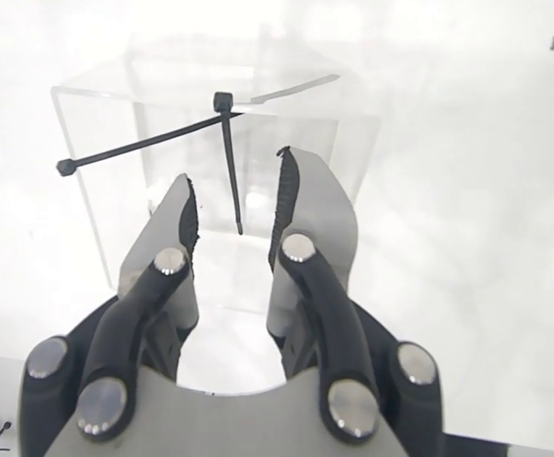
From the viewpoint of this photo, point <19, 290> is 23 centimeters away.
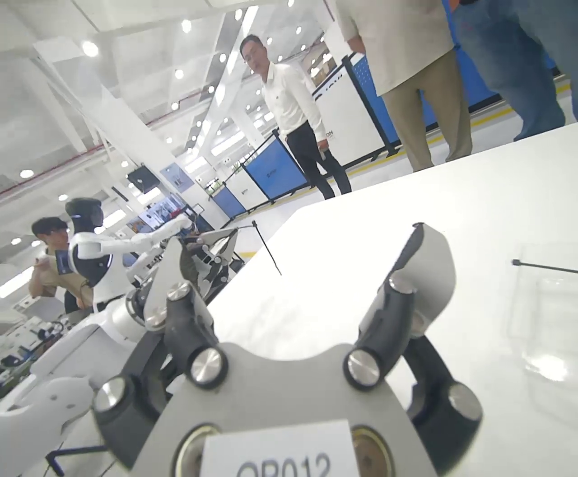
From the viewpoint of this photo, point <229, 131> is 558 centimeters away.
